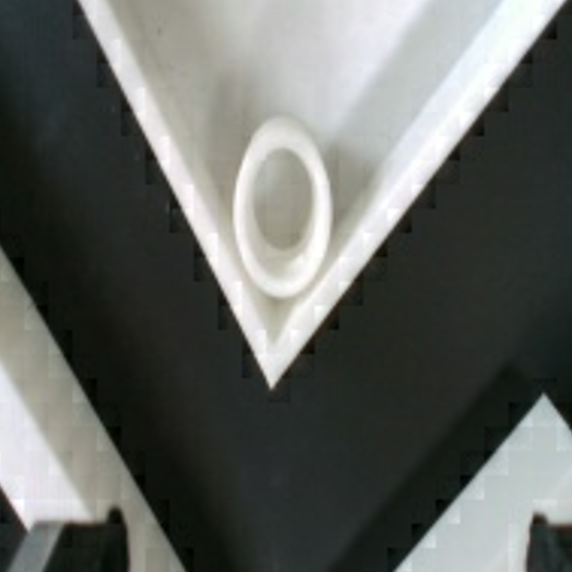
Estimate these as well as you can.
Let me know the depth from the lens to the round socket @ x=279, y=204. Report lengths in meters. 0.184
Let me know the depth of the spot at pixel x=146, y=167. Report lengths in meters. 0.181
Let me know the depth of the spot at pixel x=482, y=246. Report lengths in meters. 0.189
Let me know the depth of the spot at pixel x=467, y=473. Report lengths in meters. 0.204
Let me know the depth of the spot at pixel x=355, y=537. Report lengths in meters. 0.208
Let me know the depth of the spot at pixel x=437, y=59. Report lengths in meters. 0.177
